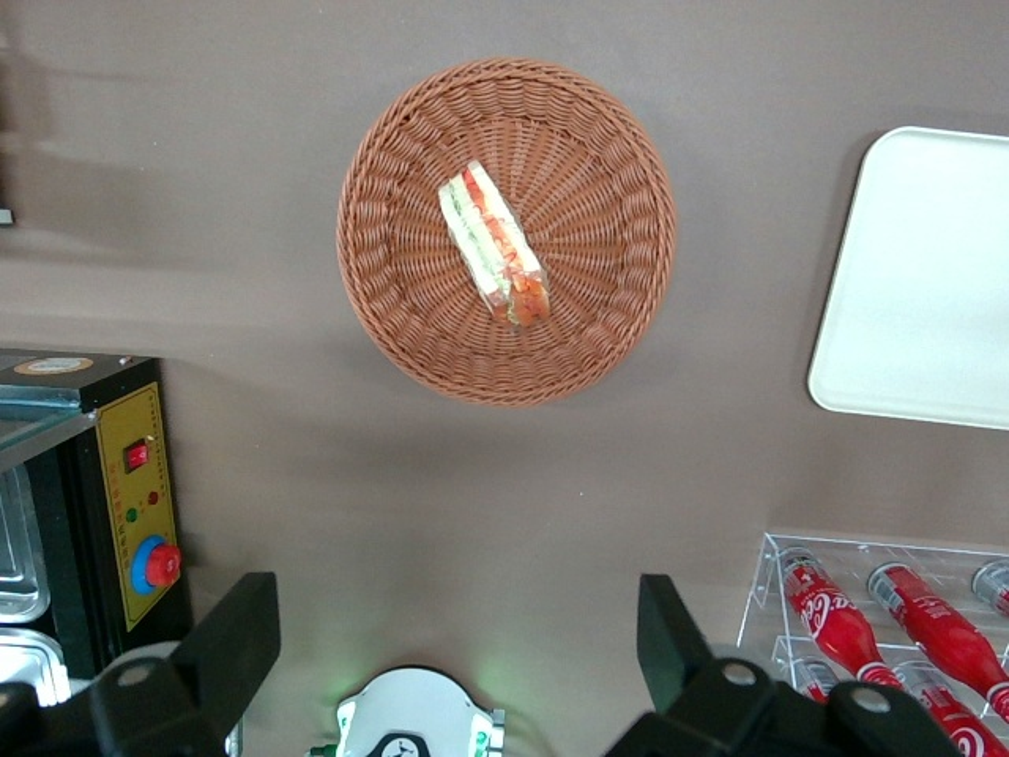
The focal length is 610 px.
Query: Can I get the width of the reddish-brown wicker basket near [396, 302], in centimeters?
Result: 29.0 centimeters
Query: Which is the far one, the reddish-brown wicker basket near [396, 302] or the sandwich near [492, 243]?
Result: the reddish-brown wicker basket
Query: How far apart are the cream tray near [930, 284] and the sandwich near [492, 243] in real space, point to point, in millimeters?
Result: 426 millimeters
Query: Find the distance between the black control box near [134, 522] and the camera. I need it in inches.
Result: 23.2 inches
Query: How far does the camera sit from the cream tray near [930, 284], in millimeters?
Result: 577 millimeters
